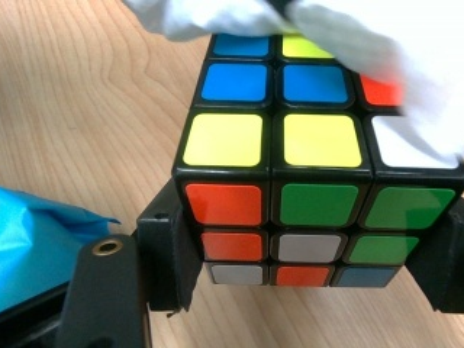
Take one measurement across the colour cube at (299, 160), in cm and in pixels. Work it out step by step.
True size ≈ 5.1 cm
Opposite edges: (176, 160), (461, 160)
Size in the image = 461 - 176 = 285 px
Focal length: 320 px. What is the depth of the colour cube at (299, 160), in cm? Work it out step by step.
Depth = focal length * true size / size in the image = 320 * 5.1 / 285 = 5.7 cm
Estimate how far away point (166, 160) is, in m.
0.183
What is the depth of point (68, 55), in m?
0.233
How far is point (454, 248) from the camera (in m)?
0.064
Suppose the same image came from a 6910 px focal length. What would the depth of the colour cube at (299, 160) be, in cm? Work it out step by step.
Depth = focal length * true size / size in the image = 6910 * 5.1 / 285 = 123.7 cm
